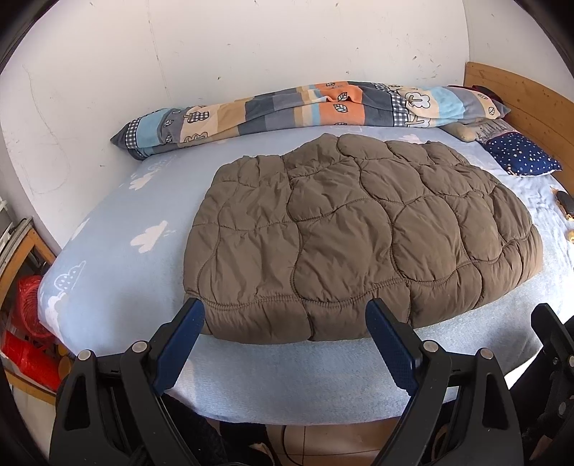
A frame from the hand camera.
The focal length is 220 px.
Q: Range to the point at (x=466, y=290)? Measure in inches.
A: It's 7 inches away.
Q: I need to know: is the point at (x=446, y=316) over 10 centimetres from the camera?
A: yes
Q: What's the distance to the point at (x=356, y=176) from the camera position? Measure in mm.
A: The depth is 259 millimetres.
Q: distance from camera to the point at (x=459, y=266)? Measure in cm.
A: 17 centimetres.
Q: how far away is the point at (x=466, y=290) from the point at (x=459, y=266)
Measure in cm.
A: Looks like 3 centimetres.
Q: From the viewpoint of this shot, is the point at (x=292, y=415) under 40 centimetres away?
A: yes
